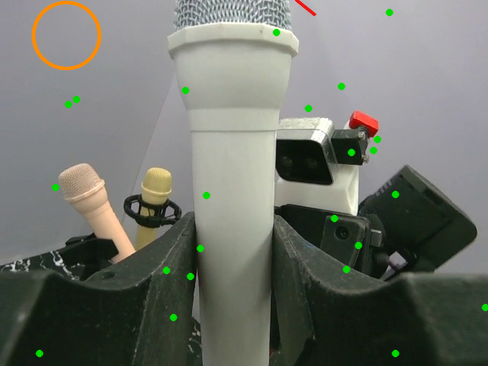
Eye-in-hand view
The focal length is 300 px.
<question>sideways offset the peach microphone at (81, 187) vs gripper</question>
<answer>left by 7.4 inches</answer>
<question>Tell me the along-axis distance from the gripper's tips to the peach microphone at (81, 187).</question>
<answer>5.7 inches</answer>
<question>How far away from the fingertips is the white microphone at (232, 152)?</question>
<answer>2.1 inches</answer>
